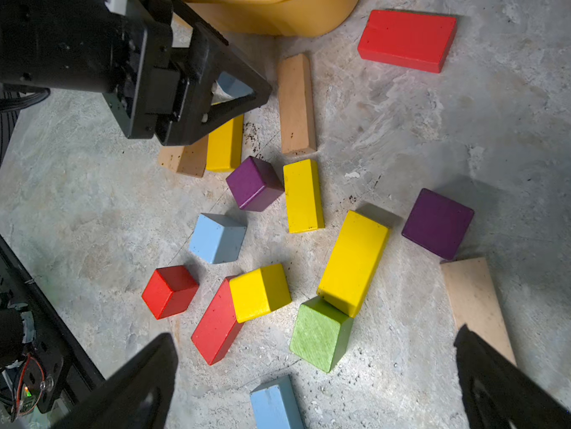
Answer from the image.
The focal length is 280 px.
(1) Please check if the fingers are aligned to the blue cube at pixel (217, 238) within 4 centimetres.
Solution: No
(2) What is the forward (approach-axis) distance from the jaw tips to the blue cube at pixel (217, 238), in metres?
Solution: 0.118
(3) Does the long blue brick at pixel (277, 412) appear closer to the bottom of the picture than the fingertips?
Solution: Yes
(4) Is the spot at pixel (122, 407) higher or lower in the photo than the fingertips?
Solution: Lower
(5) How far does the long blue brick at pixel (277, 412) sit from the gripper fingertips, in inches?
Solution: 5.7
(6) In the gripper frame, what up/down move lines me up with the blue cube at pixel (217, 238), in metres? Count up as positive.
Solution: -0.045
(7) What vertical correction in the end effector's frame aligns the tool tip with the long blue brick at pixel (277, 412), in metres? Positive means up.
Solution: -0.133
